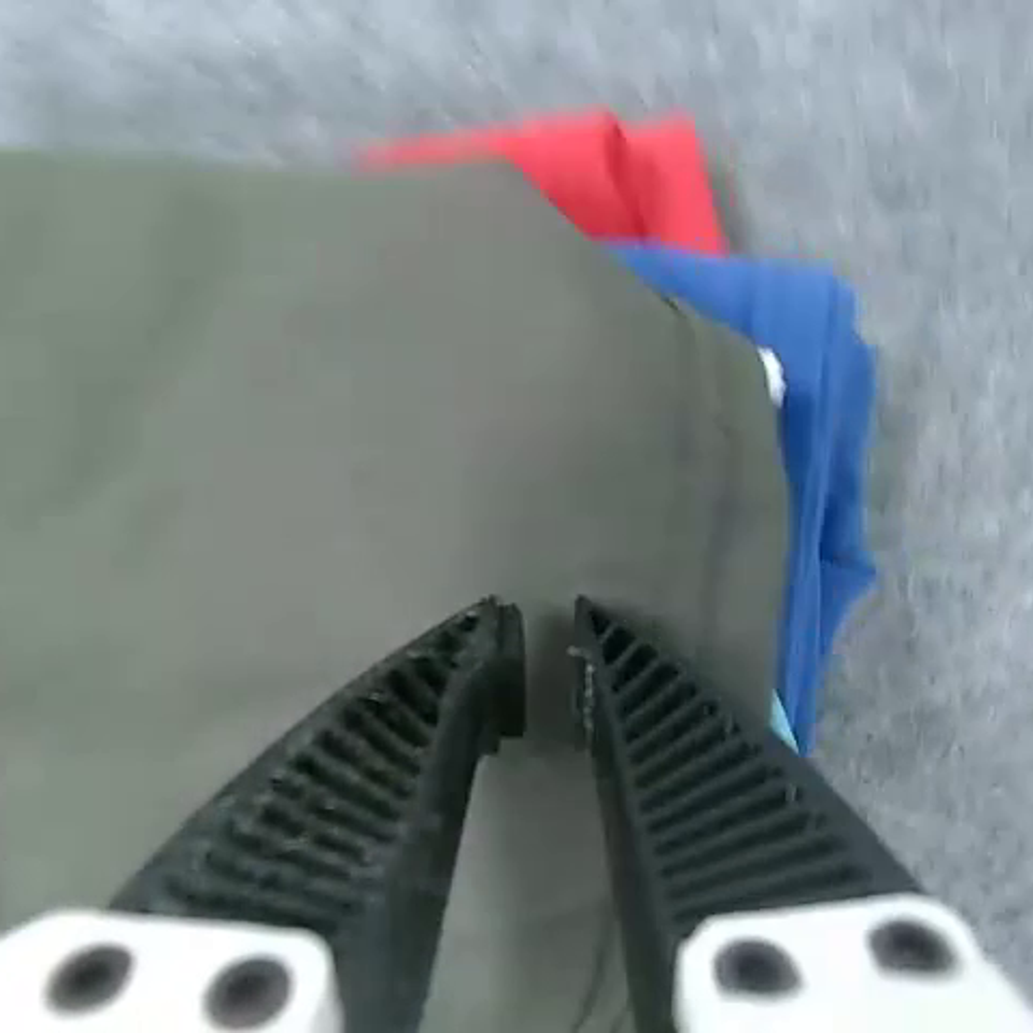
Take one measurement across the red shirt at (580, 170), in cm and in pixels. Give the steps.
True size ≈ 7.6 cm
Edge pixels: (383, 143), (712, 188)
Size in pixels = √((712 − 383)² + (188 − 143)²) = 332 px
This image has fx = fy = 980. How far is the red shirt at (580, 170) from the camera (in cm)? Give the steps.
Depth = focal length × true size / size in pixels = 980 × 7.6 / 332 = 22.4 cm
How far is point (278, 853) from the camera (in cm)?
8.7
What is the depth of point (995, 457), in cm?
24.0
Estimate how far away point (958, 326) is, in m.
0.24
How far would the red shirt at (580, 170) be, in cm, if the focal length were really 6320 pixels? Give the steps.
Depth = focal length × true size / size in pixels = 6320 × 7.6 / 332 = 144.7 cm
